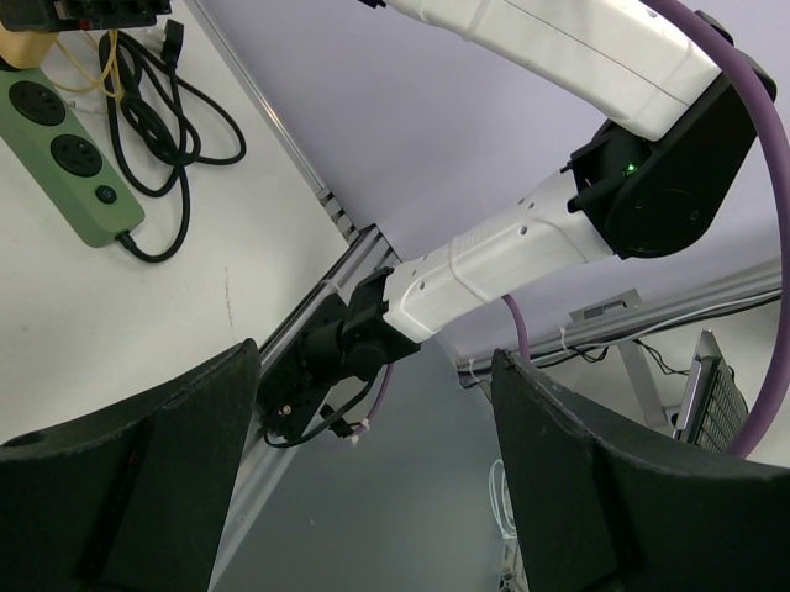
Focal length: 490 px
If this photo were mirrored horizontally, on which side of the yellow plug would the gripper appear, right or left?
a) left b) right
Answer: a
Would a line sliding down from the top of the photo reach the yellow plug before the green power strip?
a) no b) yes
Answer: b
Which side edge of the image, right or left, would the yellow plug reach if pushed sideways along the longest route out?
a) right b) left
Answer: a
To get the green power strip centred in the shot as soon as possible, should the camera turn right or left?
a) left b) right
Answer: a
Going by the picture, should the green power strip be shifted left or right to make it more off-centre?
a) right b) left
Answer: b
